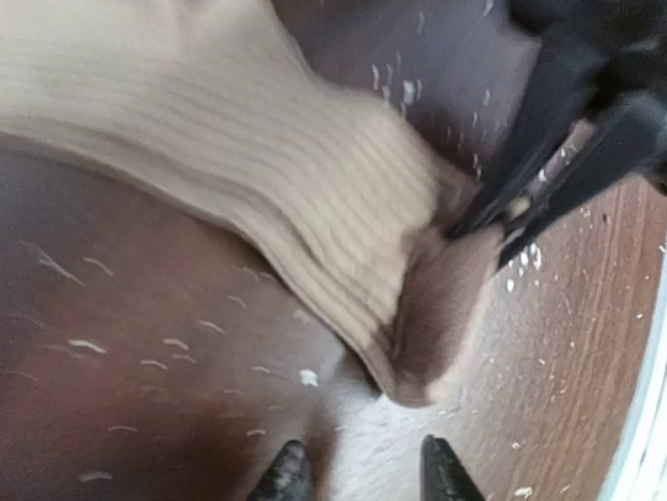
For this image, determine the depth of pixel column 282, row 180. Answer in cm. No need to be exact. Answer: 13
Can you tell if pixel column 160, row 443 is more than 17 centimeters away from the camera? Answer yes or no. Answer: no
Checking: how far is pixel column 27, row 410 from my camera right now in cm? No need to be exact. Answer: 9
pixel column 492, row 392 further than 9 centimeters from cam
Answer yes or no. Answer: yes
Looking at this photo, what's the depth of pixel column 321, row 282 in cm? No need to be exact. Answer: 13
I need to know if pixel column 166, row 99 is closer than 29 centimeters to the camera. Answer yes or no. Answer: yes
Estimate the distance between the camera and pixel column 271, row 363. Answer in cm. No need to be exact. Answer: 12
